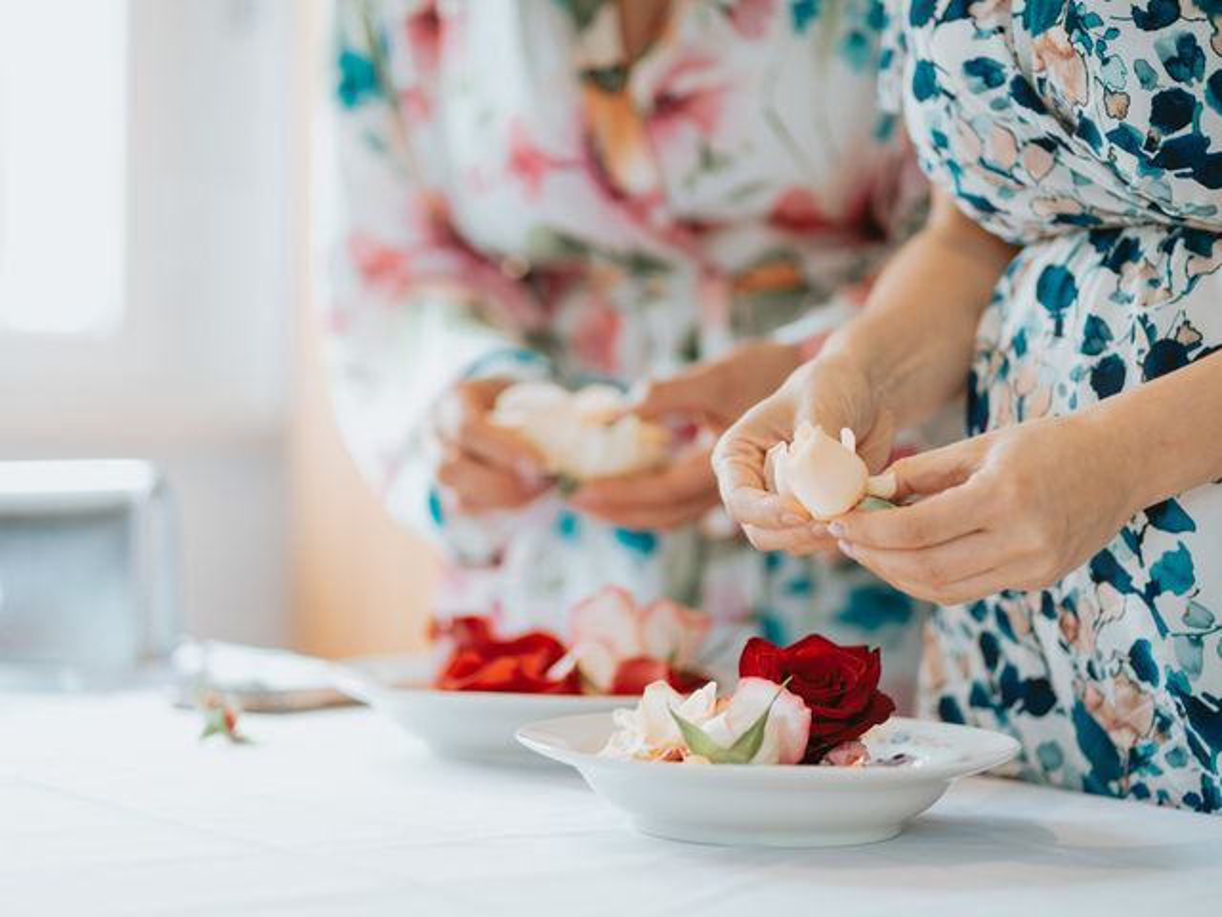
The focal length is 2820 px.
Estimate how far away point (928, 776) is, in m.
1.20
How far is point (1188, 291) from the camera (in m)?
1.35
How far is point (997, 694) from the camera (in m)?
1.49
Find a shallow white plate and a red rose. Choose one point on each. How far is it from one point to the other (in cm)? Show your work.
Shallow white plate: pixel (778, 786), depth ≈ 119.1 cm
Red rose: pixel (823, 686), depth ≈ 124.8 cm
Difference across the image ≈ 4.4 cm
Depth difference = 124.8 − 119.1 = 5.7 cm
Straight-line distance = √(difference across the image² + depth difference²) = √(4.4² + 5.7²) = 7.2 cm
